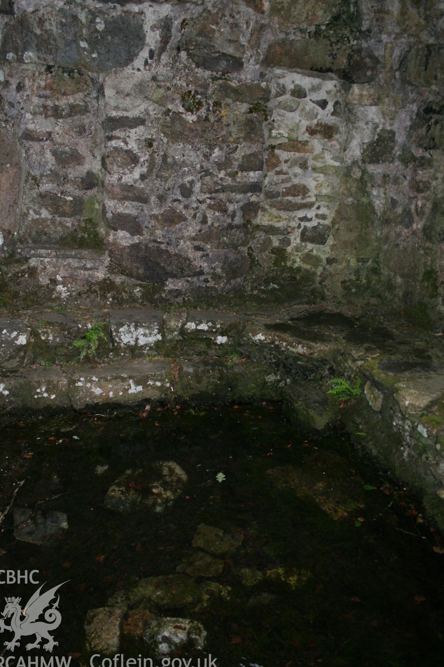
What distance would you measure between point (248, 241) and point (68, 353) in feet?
6.25

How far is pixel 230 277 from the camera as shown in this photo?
468 centimetres

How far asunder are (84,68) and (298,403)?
10.4 ft

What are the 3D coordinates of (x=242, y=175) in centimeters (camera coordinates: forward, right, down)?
(438, 18, -140)

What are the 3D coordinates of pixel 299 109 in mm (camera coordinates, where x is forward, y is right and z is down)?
(4338, 680, -1956)

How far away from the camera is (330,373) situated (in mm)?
4214

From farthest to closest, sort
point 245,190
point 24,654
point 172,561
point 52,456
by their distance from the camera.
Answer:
point 245,190, point 52,456, point 172,561, point 24,654

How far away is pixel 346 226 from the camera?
15.3ft

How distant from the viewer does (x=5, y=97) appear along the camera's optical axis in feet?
13.1

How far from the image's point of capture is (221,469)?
140 inches

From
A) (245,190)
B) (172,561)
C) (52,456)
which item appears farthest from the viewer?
(245,190)

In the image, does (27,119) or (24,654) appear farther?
(27,119)

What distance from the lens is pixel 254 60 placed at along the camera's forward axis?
4.14 metres

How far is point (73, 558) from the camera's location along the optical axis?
278 centimetres

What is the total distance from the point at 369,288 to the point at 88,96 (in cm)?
304

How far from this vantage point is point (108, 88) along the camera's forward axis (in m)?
3.97

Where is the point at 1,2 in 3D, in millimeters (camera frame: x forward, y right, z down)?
(3702, -1650, -2476)

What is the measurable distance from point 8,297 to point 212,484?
2429 mm

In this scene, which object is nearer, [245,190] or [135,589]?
[135,589]

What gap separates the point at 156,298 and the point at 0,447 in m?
1.82

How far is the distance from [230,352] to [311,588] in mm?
2292

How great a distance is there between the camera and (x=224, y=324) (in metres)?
4.48

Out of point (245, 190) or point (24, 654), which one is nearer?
point (24, 654)
